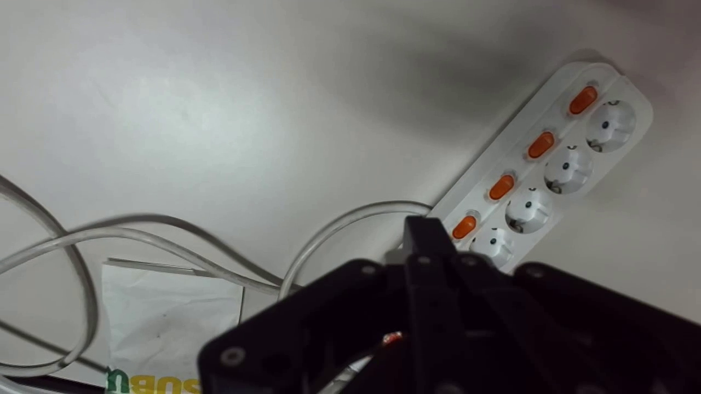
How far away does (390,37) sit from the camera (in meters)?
0.30

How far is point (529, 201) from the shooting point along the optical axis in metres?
0.33

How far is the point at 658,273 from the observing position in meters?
0.41

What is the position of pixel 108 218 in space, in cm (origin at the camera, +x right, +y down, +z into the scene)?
(-21.1, 1.7, 34.8)

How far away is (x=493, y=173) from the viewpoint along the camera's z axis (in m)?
0.31

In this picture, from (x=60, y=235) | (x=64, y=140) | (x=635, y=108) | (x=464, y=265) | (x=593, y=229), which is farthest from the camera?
(x=593, y=229)

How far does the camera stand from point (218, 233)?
35.9 cm

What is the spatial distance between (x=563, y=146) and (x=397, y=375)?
277 millimetres

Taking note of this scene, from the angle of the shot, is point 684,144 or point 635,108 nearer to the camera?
point 635,108

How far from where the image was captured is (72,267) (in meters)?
0.36

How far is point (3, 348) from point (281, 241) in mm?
295

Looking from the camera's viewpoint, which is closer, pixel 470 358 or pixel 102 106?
pixel 470 358

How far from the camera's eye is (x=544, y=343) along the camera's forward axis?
8.4 cm

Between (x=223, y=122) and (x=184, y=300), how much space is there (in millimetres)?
174

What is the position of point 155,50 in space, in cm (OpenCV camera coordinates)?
(-14.6, -11.0, 29.8)

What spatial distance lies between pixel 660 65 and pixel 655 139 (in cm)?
6.3

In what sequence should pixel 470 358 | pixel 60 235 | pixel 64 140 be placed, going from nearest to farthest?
pixel 470 358
pixel 64 140
pixel 60 235

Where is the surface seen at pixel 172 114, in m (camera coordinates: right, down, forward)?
(-0.142, -0.067, 0.316)

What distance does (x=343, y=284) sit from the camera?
11.2 centimetres

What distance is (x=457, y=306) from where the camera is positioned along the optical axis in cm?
9.8

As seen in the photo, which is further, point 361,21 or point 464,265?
point 361,21

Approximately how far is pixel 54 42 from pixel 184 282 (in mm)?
215

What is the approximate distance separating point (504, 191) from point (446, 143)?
63mm
